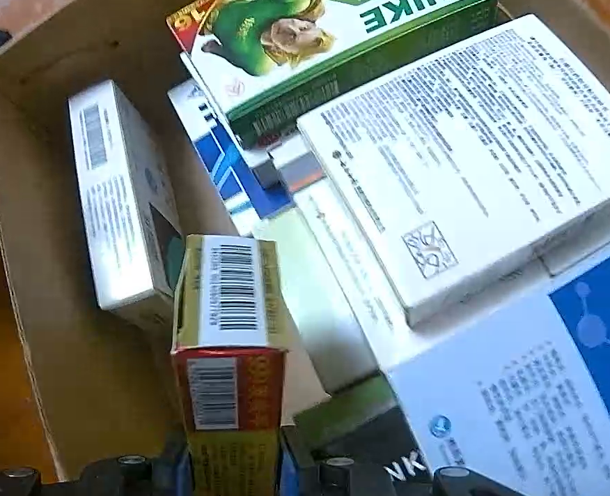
Operator: distance from camera to the spot at (395,268)? I need it in metres. Roughly is fine. Return JSON.
Robot: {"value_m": 0.14}
Operator: How far is the spot at (395,268) from the spot at (191,204)? I need it in metres. Roughly is fine. Return JSON.
Robot: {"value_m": 0.15}
Operator: Need to know if the spot at (117,420) is further from the camera than the spot at (417,188). Return JSON.
Robot: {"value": true}
Operator: What depth would a depth sensor at the camera report for the spot at (328,330)? I need it in metres. Roughly is fine. Return JSON.
Robot: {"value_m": 0.18}
Operator: Would you say the spot at (540,37) lies more than 0.1 m from where the camera is? Return JSON.
Robot: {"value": true}
Operator: How far is the spot at (330,300) from me, looking through this camera? I need it in metres. Roughly is fine. Return JSON.
Robot: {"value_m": 0.18}
Operator: Give me the depth of the spot at (191,204). I need it in metres. Roughly is fine. Return JSON.
Robot: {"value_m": 0.26}
